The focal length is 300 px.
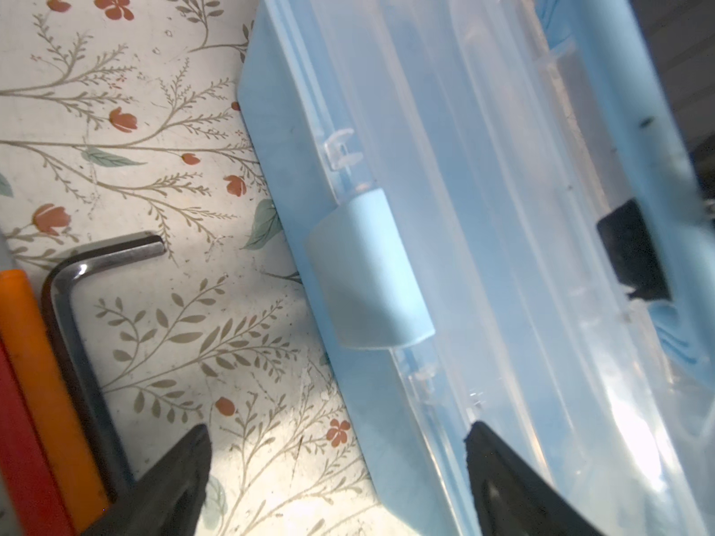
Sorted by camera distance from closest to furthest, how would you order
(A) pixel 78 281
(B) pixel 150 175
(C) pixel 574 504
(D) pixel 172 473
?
(D) pixel 172 473 < (A) pixel 78 281 < (B) pixel 150 175 < (C) pixel 574 504

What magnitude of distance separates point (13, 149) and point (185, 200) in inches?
2.50

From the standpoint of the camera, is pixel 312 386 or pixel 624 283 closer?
pixel 624 283

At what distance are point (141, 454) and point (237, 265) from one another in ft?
0.276

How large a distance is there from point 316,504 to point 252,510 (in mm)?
33

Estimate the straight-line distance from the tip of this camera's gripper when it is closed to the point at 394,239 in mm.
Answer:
63

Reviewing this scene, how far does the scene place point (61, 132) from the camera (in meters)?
0.122

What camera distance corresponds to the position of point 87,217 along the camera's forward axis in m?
0.121

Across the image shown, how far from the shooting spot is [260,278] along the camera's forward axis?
0.158 m

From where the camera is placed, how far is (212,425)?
131 mm

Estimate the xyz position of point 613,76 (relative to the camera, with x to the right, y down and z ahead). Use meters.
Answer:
(0.056, -0.039, 0.069)

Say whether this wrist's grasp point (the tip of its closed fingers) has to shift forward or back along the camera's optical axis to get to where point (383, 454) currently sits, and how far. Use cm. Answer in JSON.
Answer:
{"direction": "forward", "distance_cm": 4.9}

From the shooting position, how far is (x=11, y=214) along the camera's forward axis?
108mm

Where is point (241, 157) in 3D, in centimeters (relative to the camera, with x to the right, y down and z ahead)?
(-6.6, -5.9, 16.6)

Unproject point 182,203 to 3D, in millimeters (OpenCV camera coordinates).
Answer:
(-87, -30, 143)

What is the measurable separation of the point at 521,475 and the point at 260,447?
113 millimetres

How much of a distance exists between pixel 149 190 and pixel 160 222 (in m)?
0.015

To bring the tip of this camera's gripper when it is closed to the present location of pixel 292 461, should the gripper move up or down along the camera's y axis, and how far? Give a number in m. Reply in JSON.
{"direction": "down", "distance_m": 0.038}

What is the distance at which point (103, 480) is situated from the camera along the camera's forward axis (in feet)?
0.338

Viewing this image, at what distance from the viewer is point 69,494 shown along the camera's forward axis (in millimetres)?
95

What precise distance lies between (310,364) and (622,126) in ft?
0.485

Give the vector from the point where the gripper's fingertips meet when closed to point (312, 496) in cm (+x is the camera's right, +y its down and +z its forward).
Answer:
(-1.6, 5.6, 5.5)

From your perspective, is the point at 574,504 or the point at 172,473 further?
the point at 574,504

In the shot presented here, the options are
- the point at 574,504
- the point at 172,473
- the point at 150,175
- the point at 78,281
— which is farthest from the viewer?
the point at 574,504

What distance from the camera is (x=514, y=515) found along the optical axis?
0.073m

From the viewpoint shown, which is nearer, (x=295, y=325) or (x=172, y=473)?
(x=172, y=473)

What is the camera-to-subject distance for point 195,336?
13.4 cm
